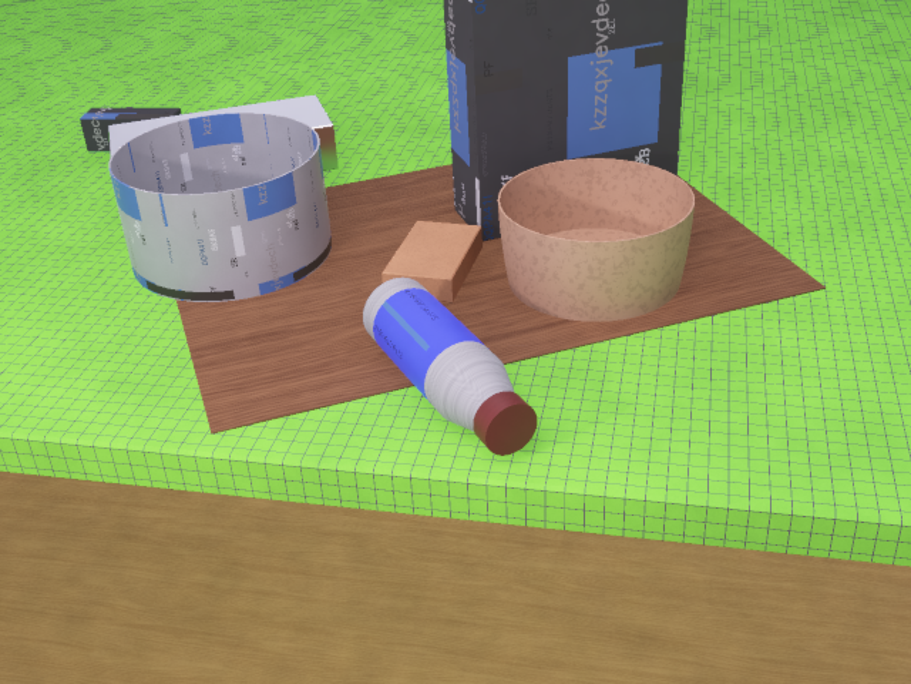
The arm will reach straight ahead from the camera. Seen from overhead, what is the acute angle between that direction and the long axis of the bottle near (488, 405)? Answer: 26°.
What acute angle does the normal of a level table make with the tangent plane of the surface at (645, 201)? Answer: 5°.
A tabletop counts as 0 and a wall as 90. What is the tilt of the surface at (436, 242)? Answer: 0°.
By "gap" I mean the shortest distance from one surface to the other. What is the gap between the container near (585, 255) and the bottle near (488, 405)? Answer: 62 millimetres.
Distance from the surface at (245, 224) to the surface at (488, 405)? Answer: 233 millimetres.
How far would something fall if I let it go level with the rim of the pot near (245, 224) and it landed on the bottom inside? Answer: 73 millimetres.
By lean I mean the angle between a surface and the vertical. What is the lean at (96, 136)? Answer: 0°.
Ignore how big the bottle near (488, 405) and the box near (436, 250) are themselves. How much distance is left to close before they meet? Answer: 34 millimetres.
